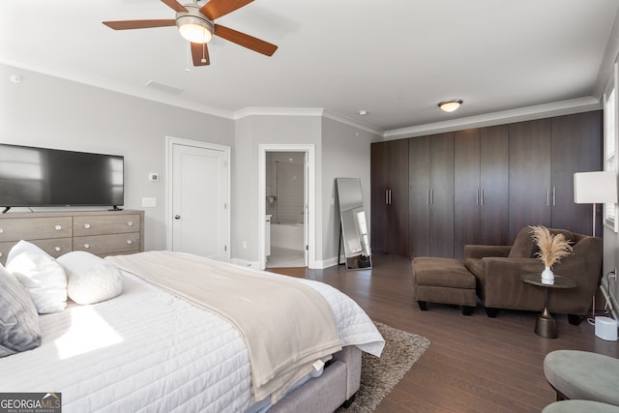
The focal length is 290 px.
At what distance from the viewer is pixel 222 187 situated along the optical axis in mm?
4941

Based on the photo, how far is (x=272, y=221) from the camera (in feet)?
25.8

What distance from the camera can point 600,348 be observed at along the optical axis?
2299 millimetres

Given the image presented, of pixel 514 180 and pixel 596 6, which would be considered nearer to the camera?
pixel 596 6

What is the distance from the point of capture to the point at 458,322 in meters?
2.81

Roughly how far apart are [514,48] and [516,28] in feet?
1.34

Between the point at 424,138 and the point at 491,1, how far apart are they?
332 centimetres

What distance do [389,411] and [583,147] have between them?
4499 mm

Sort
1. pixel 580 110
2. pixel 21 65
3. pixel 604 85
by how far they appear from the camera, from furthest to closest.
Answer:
pixel 580 110 → pixel 604 85 → pixel 21 65

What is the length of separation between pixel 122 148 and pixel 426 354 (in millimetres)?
4120

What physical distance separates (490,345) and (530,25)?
9.08 feet

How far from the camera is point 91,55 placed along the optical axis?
3031 mm

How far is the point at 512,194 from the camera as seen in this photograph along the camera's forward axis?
4.57 meters

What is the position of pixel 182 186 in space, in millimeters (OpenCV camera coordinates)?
(-1935, -309, 4426)

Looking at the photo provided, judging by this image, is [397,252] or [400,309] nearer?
[400,309]

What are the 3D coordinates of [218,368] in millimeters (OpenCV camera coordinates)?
(-318, 562, 1013)

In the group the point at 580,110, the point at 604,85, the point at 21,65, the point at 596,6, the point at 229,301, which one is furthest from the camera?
the point at 580,110

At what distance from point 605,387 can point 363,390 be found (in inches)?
45.5

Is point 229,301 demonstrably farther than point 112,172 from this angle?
No

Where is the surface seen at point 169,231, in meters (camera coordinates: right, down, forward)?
(-2.05, 0.37, 4.27)

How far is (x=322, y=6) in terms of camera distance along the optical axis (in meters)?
2.28

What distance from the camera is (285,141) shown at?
4844 mm

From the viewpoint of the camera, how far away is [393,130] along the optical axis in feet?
20.9
